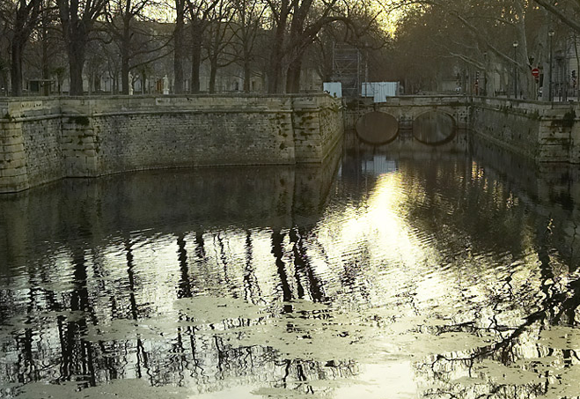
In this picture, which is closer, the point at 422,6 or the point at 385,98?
the point at 422,6

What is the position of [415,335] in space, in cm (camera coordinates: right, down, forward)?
(168, 181, 1223)

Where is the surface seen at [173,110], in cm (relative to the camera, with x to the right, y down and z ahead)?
(-403, -308, 3170)

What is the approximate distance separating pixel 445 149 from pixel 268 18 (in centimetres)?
1148

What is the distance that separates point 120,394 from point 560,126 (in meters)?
25.0

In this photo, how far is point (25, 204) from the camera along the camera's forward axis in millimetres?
23221

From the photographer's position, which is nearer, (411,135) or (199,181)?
(199,181)

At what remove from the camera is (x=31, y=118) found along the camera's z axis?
84.6 ft

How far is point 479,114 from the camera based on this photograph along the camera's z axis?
52635mm

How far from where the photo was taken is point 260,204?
24.2 meters

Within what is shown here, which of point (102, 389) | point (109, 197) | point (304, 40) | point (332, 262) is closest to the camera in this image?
point (102, 389)

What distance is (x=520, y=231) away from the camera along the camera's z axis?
20118 mm

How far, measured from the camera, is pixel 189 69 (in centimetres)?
6187

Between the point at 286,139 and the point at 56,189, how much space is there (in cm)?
961

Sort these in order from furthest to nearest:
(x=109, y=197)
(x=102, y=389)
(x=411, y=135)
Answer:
1. (x=411, y=135)
2. (x=109, y=197)
3. (x=102, y=389)

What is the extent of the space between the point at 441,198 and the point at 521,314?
12702 millimetres

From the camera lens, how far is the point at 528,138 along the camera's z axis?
1402 inches

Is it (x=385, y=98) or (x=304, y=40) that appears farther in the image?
(x=385, y=98)

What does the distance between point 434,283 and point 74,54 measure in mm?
19645

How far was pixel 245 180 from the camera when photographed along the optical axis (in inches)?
1150

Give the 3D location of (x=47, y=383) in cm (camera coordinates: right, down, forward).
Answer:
(-279, 211, 1047)

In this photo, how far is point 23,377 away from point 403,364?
452 cm

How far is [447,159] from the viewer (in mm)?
38349
